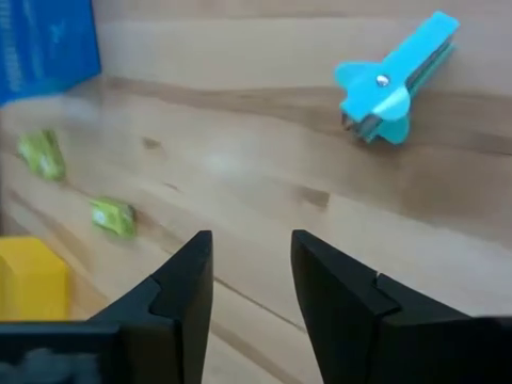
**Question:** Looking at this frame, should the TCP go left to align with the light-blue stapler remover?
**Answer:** No.

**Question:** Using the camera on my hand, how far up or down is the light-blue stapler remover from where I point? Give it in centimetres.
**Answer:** That's 4.7cm up, gripper frame.

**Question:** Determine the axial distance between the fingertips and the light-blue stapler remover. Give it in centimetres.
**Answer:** Around 4.4cm to go.

